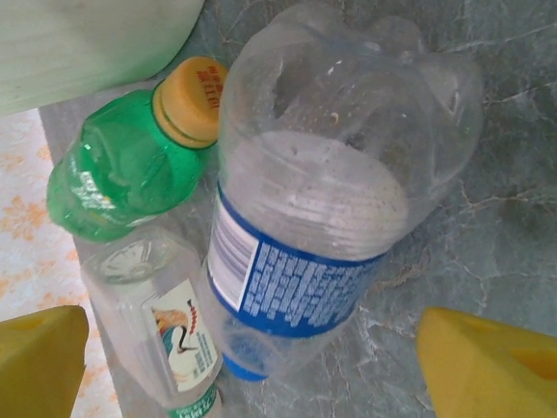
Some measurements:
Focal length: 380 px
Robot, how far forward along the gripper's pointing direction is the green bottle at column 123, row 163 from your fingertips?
7.9 cm
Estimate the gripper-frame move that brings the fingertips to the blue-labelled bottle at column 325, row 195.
Right 1.6 cm, up 3.4 cm, forward 0.5 cm
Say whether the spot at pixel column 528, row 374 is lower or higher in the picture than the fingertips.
Lower
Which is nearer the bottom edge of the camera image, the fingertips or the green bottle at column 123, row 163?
The fingertips
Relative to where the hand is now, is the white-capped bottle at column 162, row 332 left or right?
Left
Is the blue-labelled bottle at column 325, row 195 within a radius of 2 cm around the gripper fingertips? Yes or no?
No
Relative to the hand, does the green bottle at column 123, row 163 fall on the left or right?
Left
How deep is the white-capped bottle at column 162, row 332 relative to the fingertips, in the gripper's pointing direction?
8.2 cm
